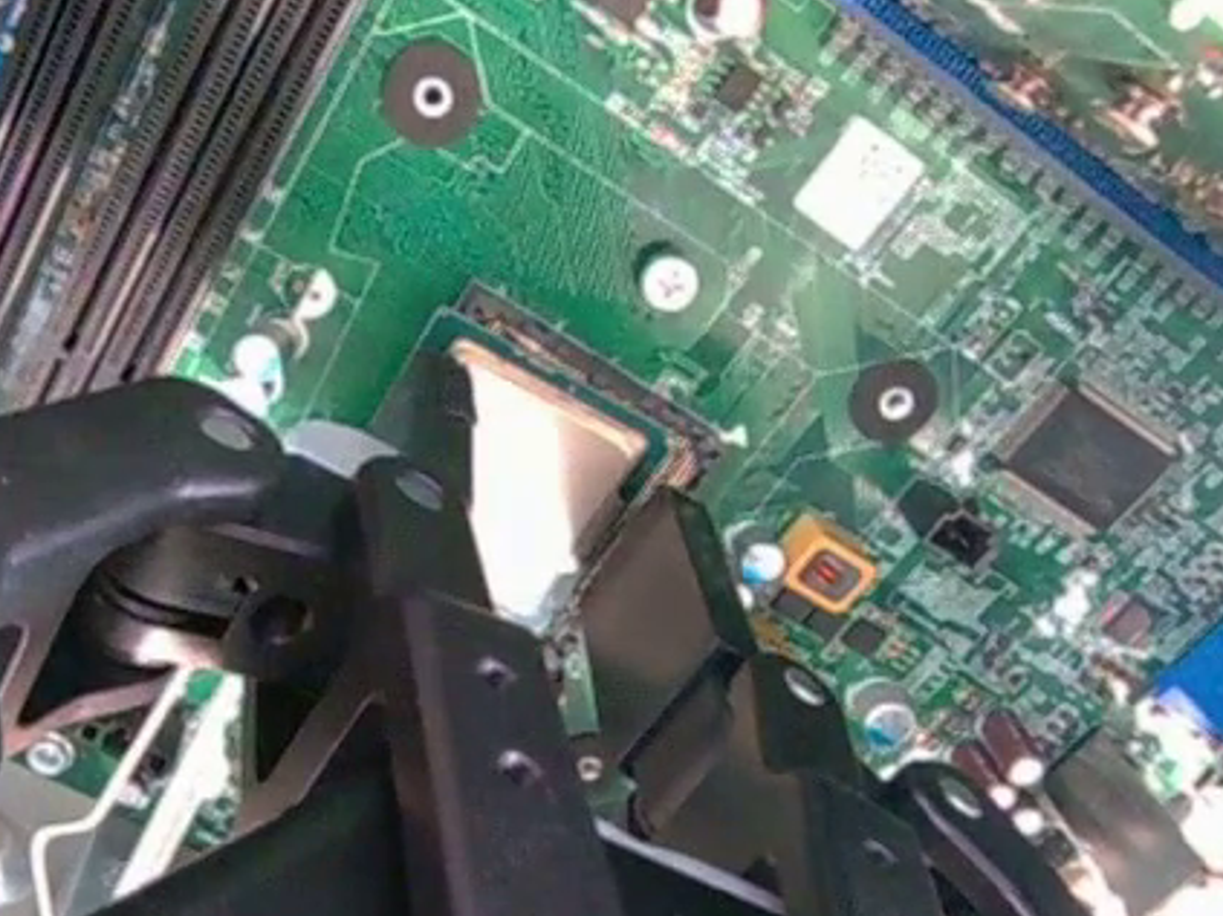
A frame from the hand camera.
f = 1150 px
**Question:** Any idea how wide the plain white sticker at (x=865, y=174) is in centimetres? Reply in plain English.
**Answer:** The plain white sticker at (x=865, y=174) is approximately 1.2 cm in width.

**Question:** What distance is the plain white sticker at (x=865, y=174) from the camera at in centimetres? Reply in plain English.
**Answer:** Along the camera's viewing axis, the plain white sticker at (x=865, y=174) is 14.4 cm out.

